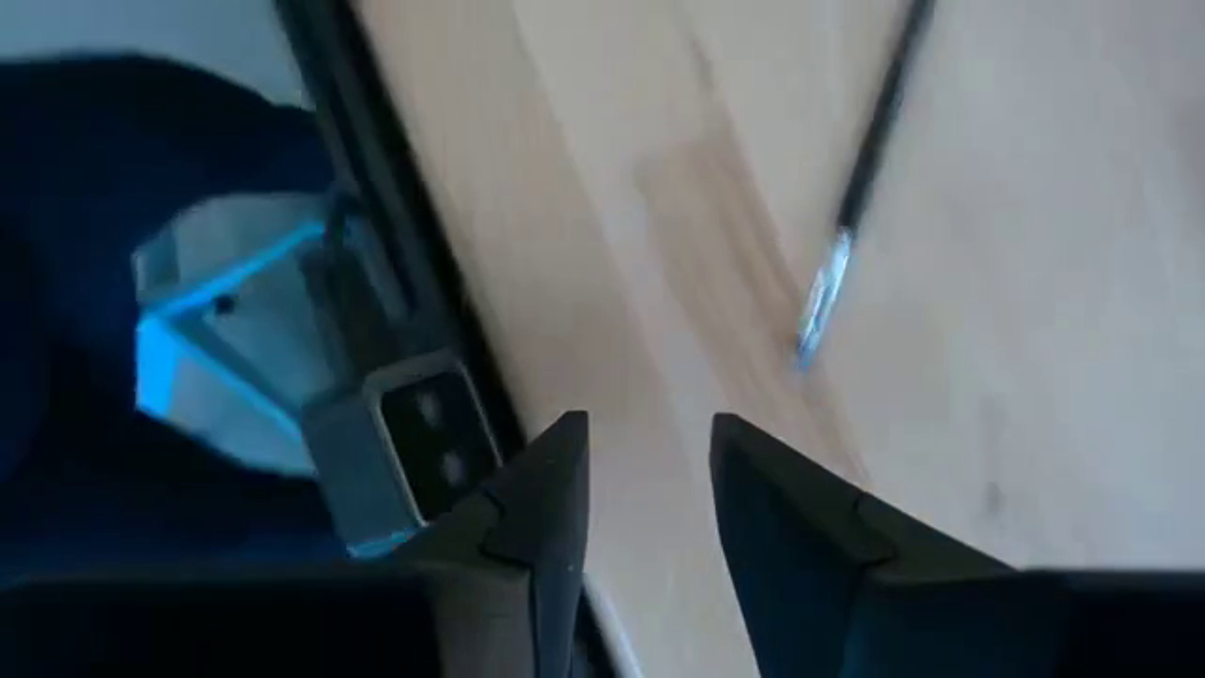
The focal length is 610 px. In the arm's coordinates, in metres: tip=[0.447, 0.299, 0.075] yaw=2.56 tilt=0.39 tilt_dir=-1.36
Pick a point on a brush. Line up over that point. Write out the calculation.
Brush: pixel (857, 179)
Going straight down, the gripper lands at: (708, 373)
Gap right in the picture ≈ 0.040 m
Gap up in the picture ≈ 0.055 m
Picture right, in the arm's axes = (cos(yaw), sin(yaw)) = (cos(2.56), sin(2.56)) = (-0.836, 0.549)
Picture up, in the arm's axes = (-sin(yaw), cos(yaw)) = (-0.549, -0.836)
Move = gap right · picture right + gap up · picture up = 0.040 · (-0.836, 0.549) + 0.055 · (-0.549, -0.836) = (-0.064, -0.024) m
Target = tip + move = (0.447, 0.299) + (-0.064, -0.024) = (0.383, 0.275) m
Distance to move = √((-0.064)² + (-0.024)²) = 0.068 m
Lined up to begin with (within 0.02 m)? 0.068 ≥ 0.02, so no
